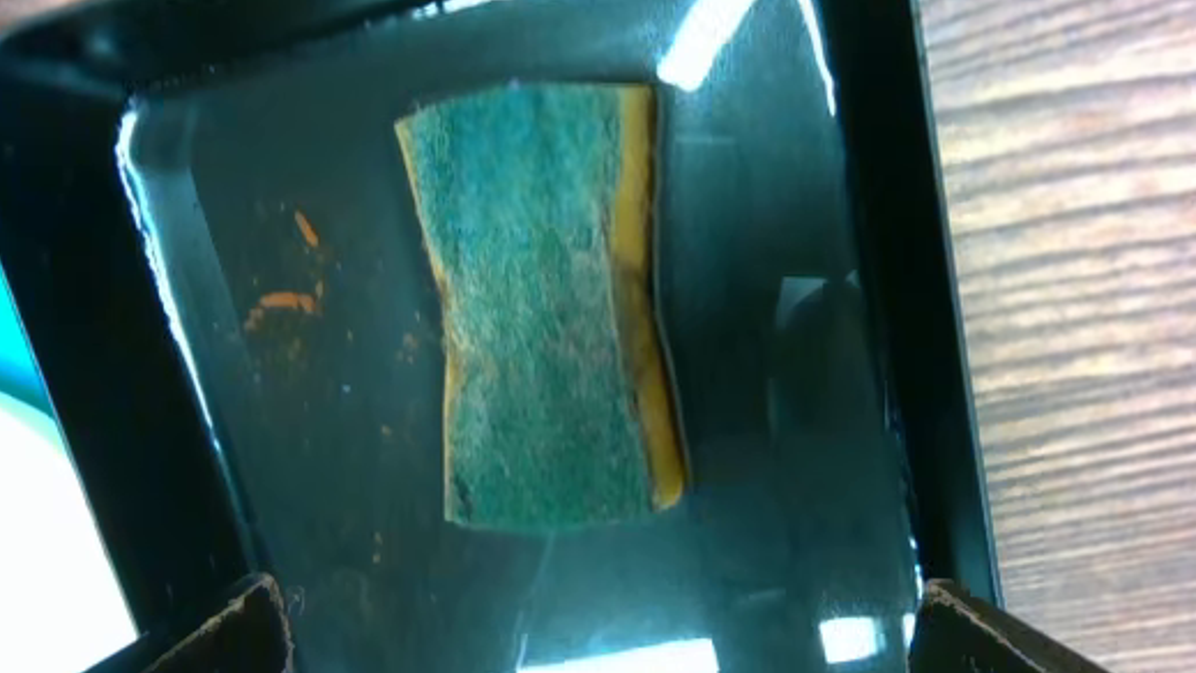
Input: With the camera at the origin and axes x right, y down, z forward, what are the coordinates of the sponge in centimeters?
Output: (-0.9, -0.9, 15.7)
